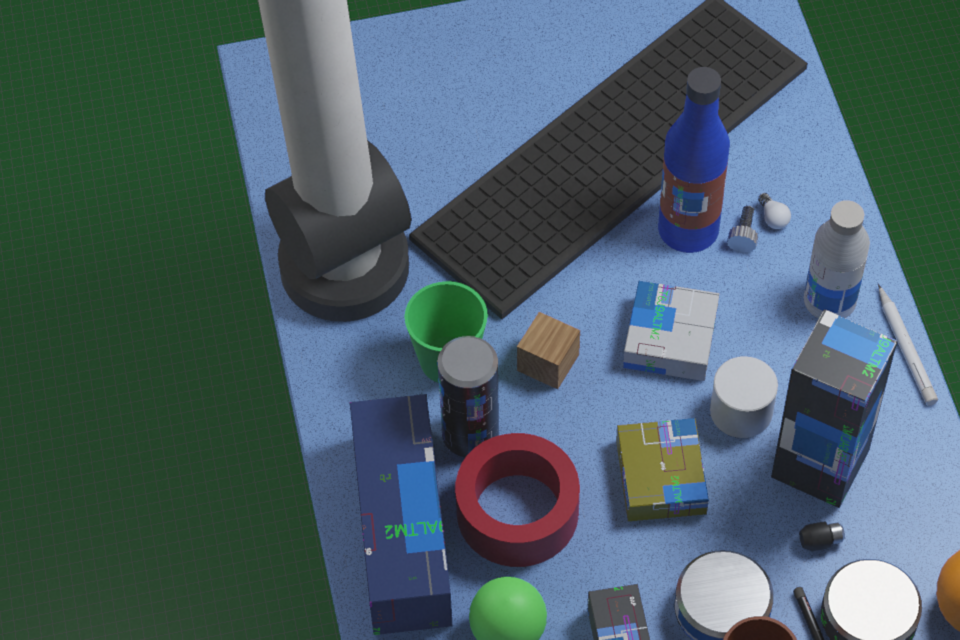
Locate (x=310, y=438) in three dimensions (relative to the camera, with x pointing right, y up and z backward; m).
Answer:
(-0.157, -0.110, -2.151)

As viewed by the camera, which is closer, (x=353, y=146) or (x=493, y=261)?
(x=353, y=146)

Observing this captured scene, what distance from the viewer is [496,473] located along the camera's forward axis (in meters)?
2.112

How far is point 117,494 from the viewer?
3.007 m

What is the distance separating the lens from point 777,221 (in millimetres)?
2250

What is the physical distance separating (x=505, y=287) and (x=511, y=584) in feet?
1.114

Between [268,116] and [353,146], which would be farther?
[268,116]

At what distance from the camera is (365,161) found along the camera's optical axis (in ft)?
6.862

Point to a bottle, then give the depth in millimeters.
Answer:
(837, 262), 2128 millimeters

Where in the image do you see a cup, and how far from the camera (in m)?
[442, 320], 2.185 m

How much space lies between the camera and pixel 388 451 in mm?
2065

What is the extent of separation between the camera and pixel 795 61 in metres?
2.363

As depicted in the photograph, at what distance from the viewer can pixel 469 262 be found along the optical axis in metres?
2.233

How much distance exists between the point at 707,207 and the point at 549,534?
1.204ft

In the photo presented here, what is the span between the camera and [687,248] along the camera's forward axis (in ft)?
7.379

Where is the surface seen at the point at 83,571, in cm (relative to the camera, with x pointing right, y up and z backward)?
(-50.3, -31.9, -294.8)

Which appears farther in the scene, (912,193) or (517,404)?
(912,193)

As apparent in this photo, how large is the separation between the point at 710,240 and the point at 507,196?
203 mm

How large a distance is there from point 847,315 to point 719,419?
177 mm
